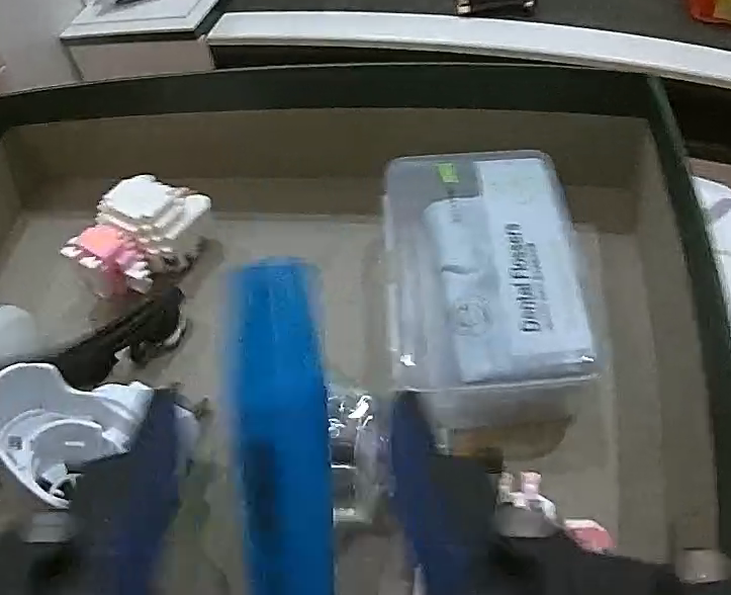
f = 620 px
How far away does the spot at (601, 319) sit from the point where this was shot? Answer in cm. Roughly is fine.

20

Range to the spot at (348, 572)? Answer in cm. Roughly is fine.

16

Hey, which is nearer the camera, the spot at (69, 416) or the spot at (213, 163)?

spot at (69, 416)

